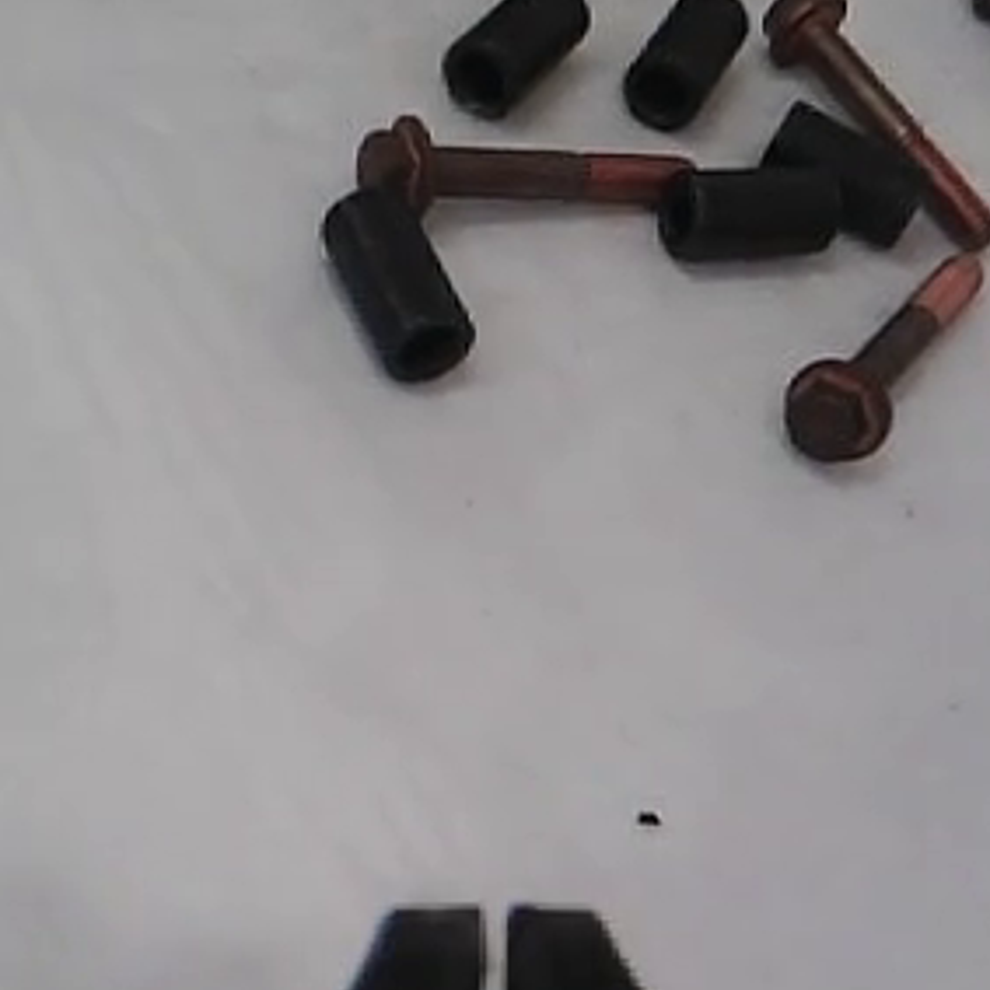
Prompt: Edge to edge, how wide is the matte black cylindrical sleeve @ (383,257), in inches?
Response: The width across the matte black cylindrical sleeve @ (383,257) works out to 0.7 inches.

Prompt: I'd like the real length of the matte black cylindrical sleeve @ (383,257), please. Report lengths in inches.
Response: Taking its longest dimension, the matte black cylindrical sleeve @ (383,257) measures about 1.4 inches.

